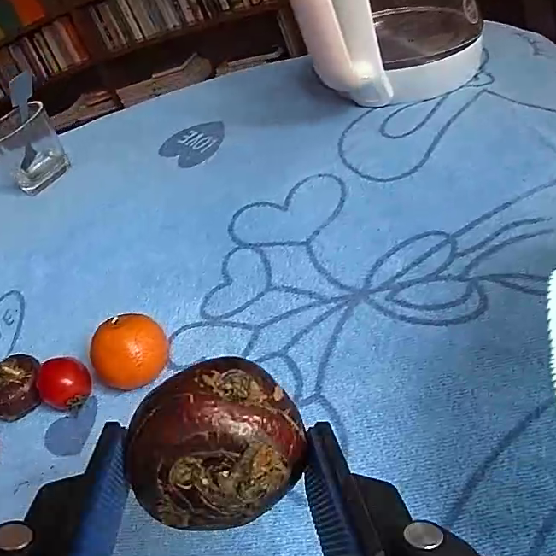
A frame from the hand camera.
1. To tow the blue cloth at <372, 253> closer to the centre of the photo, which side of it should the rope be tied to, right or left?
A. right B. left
B. left
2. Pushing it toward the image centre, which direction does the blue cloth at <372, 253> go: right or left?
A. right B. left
B. left
